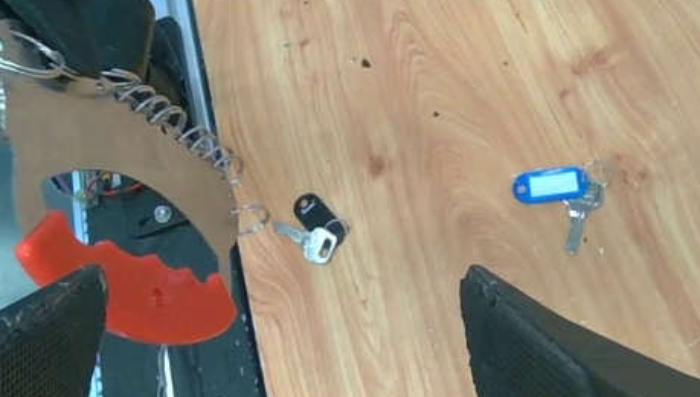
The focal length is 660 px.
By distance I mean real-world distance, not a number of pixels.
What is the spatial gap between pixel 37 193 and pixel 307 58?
0.381 metres

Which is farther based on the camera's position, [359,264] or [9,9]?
[359,264]

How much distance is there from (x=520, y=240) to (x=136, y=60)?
0.280 metres

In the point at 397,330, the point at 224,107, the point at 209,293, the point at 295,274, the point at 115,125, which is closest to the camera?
the point at 115,125

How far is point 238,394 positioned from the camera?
0.445 m

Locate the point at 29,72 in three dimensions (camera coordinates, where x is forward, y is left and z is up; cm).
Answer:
(17.4, 8.8, 3.5)

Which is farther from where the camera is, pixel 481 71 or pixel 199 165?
pixel 481 71

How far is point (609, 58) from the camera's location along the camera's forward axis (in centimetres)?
47.4

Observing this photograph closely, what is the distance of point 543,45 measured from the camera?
489 mm

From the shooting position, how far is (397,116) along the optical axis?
1.625ft

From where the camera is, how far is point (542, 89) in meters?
0.477

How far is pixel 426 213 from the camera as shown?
0.462m

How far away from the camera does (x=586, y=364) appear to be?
8.9 cm

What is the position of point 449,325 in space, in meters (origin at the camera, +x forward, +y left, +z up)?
(0.431, -0.063, -0.082)

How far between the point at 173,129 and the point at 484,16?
351mm

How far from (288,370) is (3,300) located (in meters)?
0.252

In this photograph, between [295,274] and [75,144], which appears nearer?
[75,144]

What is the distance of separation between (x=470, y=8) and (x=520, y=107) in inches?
3.77

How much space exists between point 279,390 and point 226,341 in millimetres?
53

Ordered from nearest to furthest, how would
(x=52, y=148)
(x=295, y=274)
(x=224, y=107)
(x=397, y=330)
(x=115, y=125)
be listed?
(x=52, y=148), (x=115, y=125), (x=397, y=330), (x=295, y=274), (x=224, y=107)

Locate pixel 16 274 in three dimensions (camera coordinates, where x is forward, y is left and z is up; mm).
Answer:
(520, 274, -62)

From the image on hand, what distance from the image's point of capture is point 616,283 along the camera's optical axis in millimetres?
418

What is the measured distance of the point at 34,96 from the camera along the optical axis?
17.5 cm
